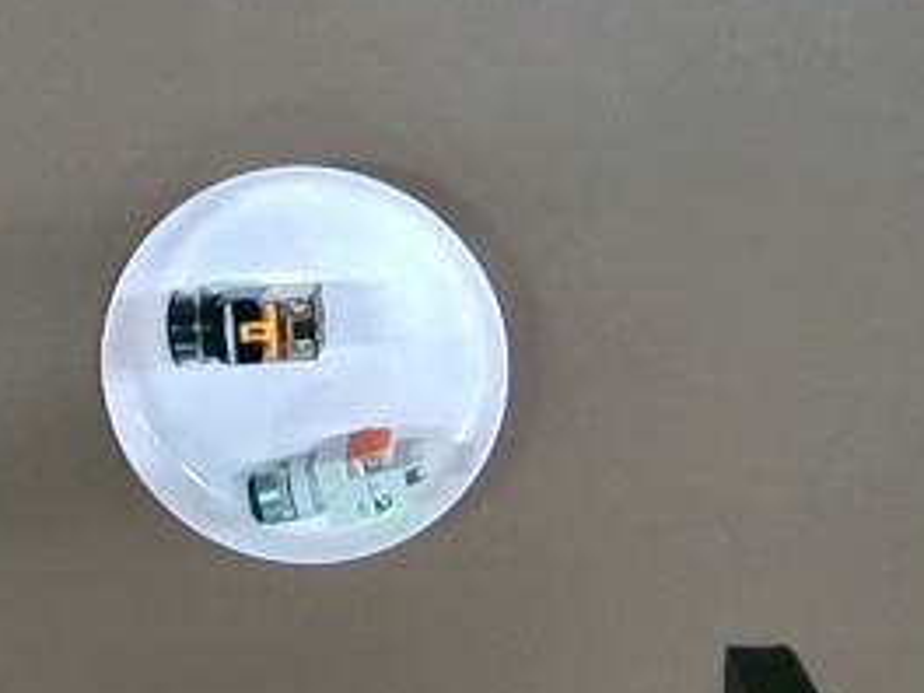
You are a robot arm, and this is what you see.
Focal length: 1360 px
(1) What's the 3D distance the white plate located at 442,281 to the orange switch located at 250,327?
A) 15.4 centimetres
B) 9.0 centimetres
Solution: B) 9.0 centimetres
